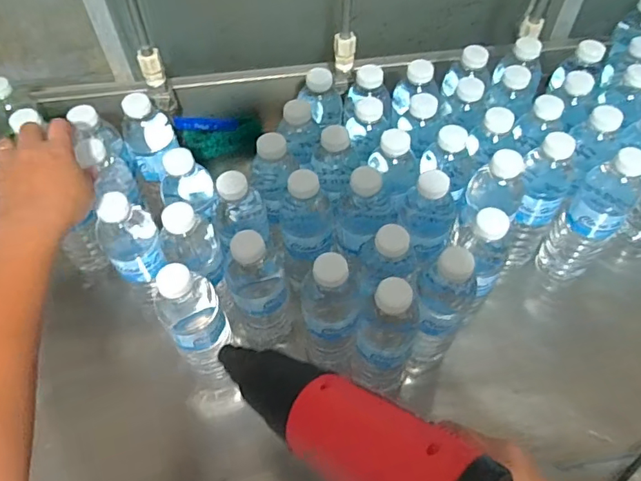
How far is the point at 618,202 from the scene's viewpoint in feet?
1.812

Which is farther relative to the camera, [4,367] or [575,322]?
[575,322]

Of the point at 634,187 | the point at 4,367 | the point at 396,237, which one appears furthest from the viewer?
the point at 634,187

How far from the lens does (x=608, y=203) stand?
22.03 inches

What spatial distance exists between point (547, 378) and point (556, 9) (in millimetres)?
564

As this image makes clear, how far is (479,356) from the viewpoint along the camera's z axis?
0.638 metres

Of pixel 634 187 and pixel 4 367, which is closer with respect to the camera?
pixel 4 367

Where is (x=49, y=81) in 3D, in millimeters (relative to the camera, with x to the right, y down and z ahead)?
(-460, -270, 863)

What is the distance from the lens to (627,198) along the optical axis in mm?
545

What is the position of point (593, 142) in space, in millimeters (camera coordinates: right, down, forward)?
(319, -115, 592)

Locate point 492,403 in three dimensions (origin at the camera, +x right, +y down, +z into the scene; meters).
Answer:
(0.208, 0.197, 0.615)

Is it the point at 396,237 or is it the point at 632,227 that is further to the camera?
the point at 632,227

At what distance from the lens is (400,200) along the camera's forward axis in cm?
55.5

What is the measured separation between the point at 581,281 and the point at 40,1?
88.4 cm

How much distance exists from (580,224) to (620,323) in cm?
15.7

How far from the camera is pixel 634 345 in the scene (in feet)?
2.046

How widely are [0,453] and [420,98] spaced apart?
50.3 centimetres

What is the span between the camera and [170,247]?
0.537m

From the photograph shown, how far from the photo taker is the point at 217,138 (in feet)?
2.544

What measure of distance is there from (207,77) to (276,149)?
0.301m

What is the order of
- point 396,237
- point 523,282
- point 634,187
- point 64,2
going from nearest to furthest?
point 396,237 < point 634,187 < point 523,282 < point 64,2

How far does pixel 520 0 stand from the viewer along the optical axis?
2.683ft

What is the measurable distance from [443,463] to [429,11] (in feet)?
2.459
